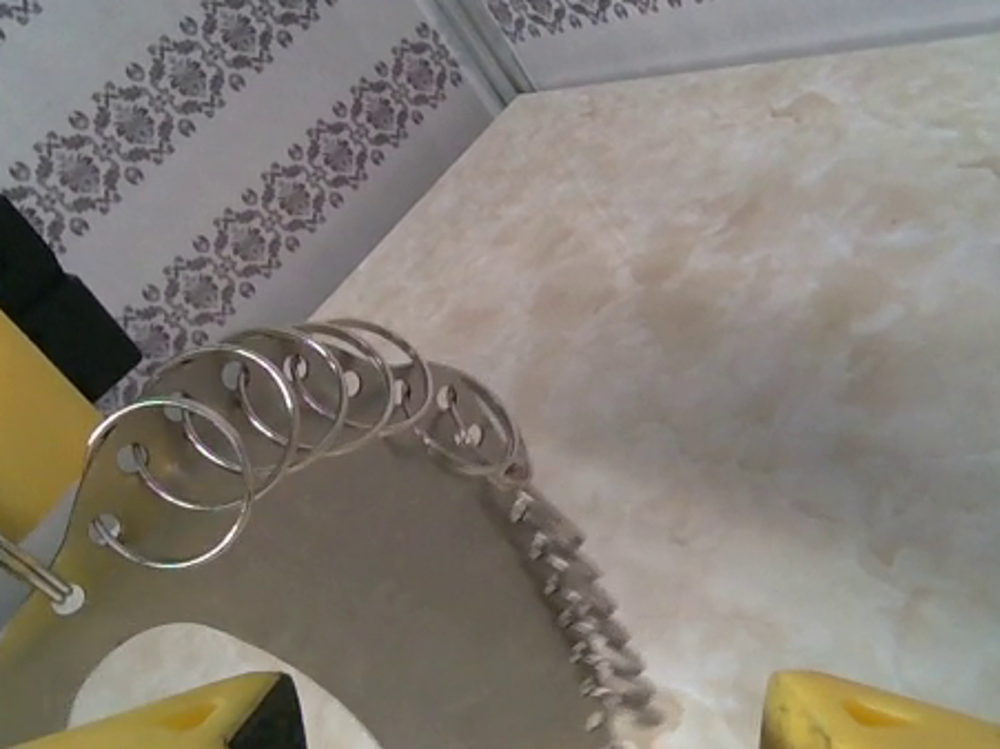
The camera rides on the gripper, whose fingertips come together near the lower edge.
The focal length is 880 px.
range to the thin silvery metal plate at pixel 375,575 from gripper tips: 2.2 in
